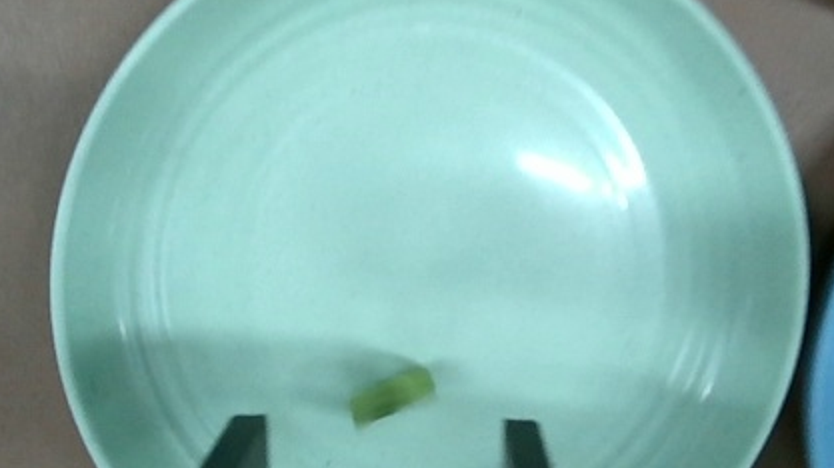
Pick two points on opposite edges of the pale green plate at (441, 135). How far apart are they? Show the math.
Physical span ≈ 19.8 cm
Edges: (83, 431), (767, 100)
Span in pixels = √((767 − 83)² + (431 − 100)²) = 760 px
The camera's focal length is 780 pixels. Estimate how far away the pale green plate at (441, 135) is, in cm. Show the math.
Depth = focal length × physical span / span in pixels = 780 × 19.8 / 760 = 20.3 cm
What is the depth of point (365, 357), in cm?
22.2
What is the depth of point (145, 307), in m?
0.207
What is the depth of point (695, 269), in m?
0.230
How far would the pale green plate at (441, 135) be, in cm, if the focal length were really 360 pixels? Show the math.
Depth = focal length × physical span / span in pixels = 360 × 19.8 / 760 = 9.4 cm
